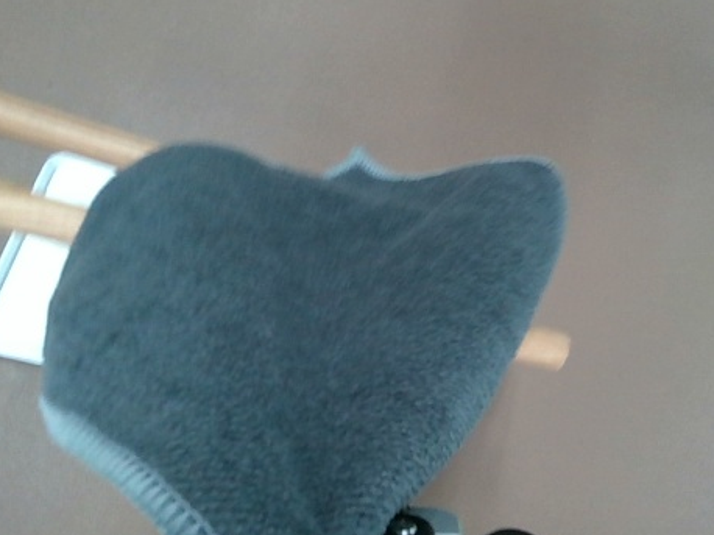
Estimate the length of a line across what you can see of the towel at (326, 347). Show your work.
Actual span: about 12.2 cm
Opposite edges: (76, 240), (483, 415)
Span in the image = sqrt((483 - 76)^2 + (415 - 240)^2) = 443 px
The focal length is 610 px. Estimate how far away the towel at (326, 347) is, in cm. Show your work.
Distance = focal length * actual span / span in the image = 610 * 12.2 / 443 = 16.8 cm
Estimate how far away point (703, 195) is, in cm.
46.2
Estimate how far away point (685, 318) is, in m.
0.426
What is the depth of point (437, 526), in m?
0.126
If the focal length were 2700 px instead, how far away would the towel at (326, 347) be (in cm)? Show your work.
Distance = focal length * actual span / span in the image = 2700 * 12.2 / 443 = 74.4 cm
